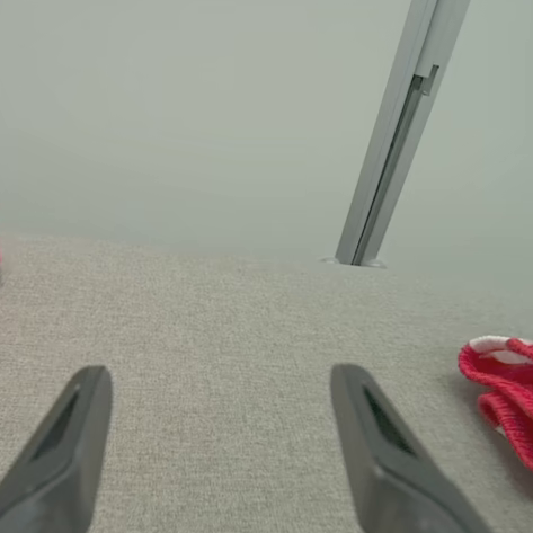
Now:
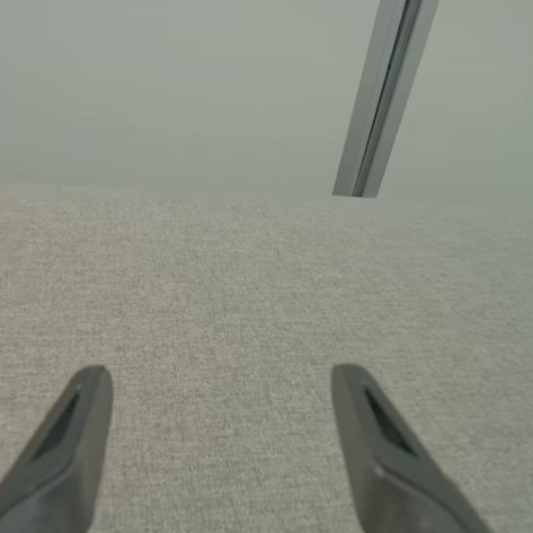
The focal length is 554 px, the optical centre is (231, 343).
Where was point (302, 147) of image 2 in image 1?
[310, 213]
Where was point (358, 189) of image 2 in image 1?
[357, 259]
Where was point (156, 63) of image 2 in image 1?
[187, 136]
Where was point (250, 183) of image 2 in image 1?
[262, 240]
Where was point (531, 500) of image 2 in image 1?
hidden
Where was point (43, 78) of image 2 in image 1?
[91, 143]
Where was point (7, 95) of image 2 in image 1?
[59, 154]
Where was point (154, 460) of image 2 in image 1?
[161, 452]
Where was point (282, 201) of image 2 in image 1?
[279, 267]
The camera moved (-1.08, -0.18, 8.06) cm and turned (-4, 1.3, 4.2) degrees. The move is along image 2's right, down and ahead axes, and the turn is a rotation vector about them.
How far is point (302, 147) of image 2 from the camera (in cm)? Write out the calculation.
In image 1: (310, 213)
Lens distortion: small
With the camera's turn undone = (310, 213) rotated by (4, -1.3, -4.2) degrees = (287, 167)
Disparity in y = 167 - 147 = 20 px
Pixels from centre = 167 - 343 = -176 px
Depth = (focal length * move down - pixels from centre * move ahead) / disparity = (554 * (-0.18) - (-176) * 8.06) / 20 = (-99.72 - (-1418.56)) / 20 = 1318.84 / 20 = 65.9 cm
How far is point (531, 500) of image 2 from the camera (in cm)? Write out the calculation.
In image 1: hidden, so can't triangulate
Estimated depth ~ 17.1 cm
